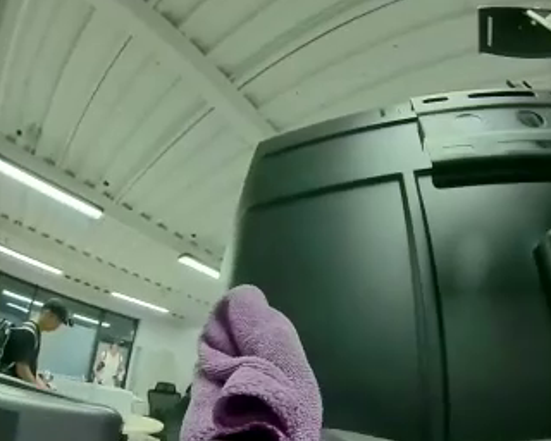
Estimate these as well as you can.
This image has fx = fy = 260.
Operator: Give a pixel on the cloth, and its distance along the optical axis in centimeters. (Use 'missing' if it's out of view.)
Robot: (262, 419), 7 cm
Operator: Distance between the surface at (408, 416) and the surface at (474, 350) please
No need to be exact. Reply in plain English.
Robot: The surface at (408, 416) and the surface at (474, 350) are 8 cm apart.
